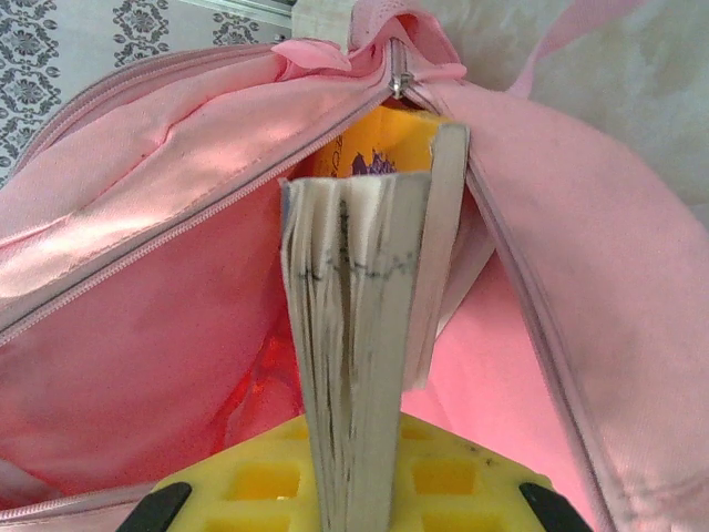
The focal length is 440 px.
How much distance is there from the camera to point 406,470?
6.7 cm

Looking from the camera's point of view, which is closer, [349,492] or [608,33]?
[349,492]

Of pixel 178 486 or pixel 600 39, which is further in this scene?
pixel 600 39

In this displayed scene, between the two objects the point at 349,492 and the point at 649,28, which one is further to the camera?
the point at 649,28

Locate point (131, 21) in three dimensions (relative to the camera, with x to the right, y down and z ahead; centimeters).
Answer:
(-31.2, -34.7, 60.1)

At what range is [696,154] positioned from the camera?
0.674 ft

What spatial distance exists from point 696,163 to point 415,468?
0.222m

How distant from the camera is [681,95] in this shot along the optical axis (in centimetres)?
21.0

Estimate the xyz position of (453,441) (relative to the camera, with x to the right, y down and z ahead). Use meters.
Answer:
(0.017, 0.030, 0.076)

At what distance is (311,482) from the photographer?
63 millimetres

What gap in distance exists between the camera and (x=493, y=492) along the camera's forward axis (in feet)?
0.210

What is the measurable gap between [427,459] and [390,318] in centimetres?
2.7

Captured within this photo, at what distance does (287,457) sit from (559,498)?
0.041m

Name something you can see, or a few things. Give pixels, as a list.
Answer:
- book (356, 333)
- bag (143, 333)

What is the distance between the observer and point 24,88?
0.549 meters

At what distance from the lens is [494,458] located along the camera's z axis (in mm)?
71

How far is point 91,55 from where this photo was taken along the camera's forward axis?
581mm

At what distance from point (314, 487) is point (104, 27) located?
71.9 cm
